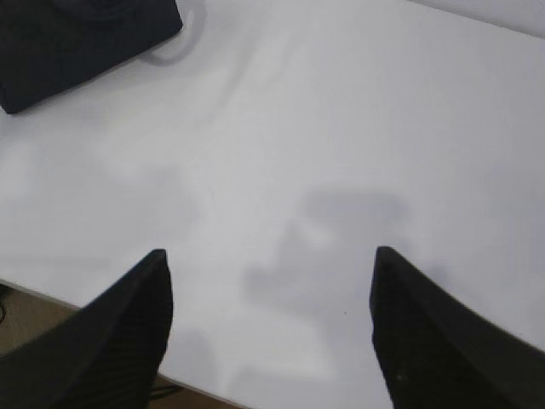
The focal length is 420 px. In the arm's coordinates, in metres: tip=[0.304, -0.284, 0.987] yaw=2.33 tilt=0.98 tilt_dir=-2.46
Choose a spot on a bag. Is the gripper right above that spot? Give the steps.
Bag: at (63, 60)
Spot straight below the gripper: (233, 382)
Error right in the image ≈ -0.179 m
Error up in the image ≈ 0.291 m
Image right, in the arm's axes = (cos(yaw), sin(yaw)) = (cos(2.33), sin(2.33)) = (-0.688, 0.725)
Image up, in the arm's axes = (-sin(yaw), cos(yaw)) = (-0.725, -0.688)
Move = error right × image right + error up × image up = -0.179 × (-0.688, 0.725) + 0.291 × (-0.725, -0.688) = (-0.088, -0.330) m
Target = tip + move = (0.304, -0.284) + (-0.088, -0.330) = (0.216, -0.614) m
Length of the move = √((-0.088)² + (-0.330)²) = 0.342 m
Lined up (within 0.02 m)? 0.342 ≥ 0.02, so no
